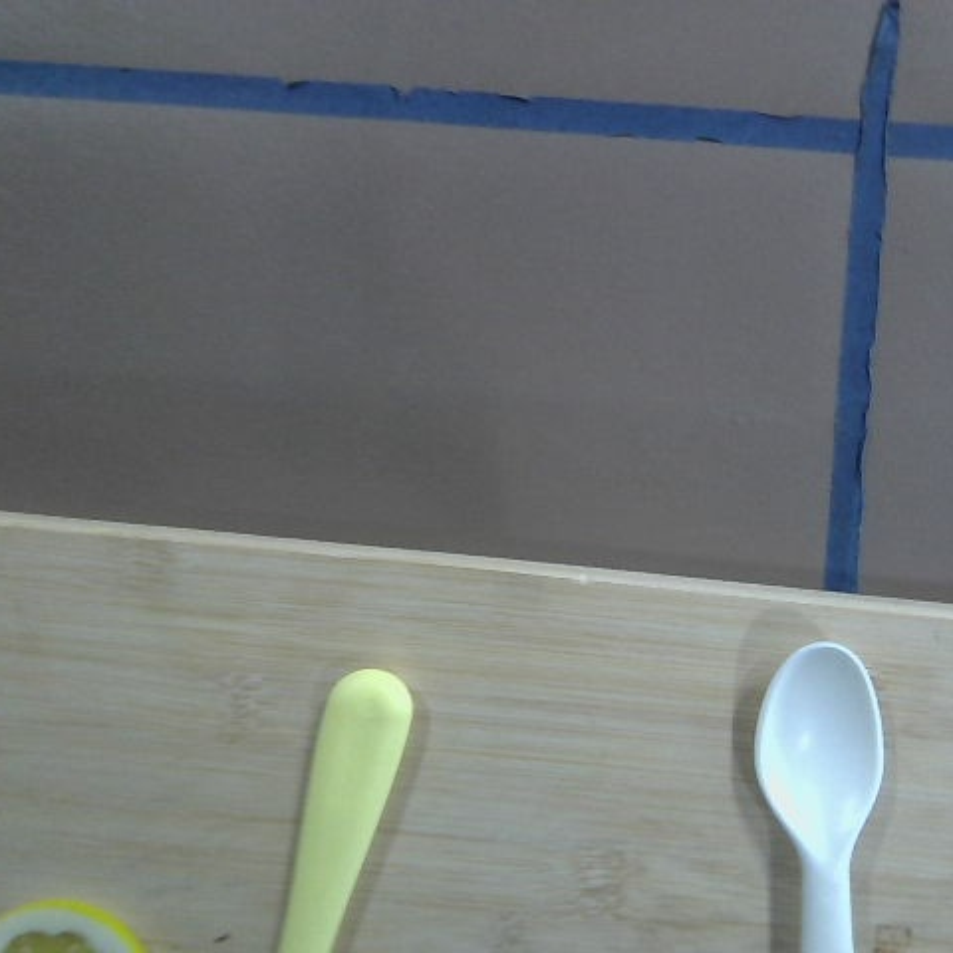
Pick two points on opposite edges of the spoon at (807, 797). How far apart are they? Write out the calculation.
Physical span ≈ 2.8 cm
Opposite edges: (767, 797), (874, 797)
Apparent span = 874 - 767 = 107 px
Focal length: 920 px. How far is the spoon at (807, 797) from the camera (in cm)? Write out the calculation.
Depth = focal length * physical span / apparent span = 920 * 2.8 / 107 = 24.1 cm
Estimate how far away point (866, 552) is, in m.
0.27
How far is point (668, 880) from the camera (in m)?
0.25
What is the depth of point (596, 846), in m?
0.25
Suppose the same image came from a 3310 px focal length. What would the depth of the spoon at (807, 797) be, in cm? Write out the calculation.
Depth = focal length * physical span / apparent span = 3310 * 2.8 / 107 = 86.6 cm
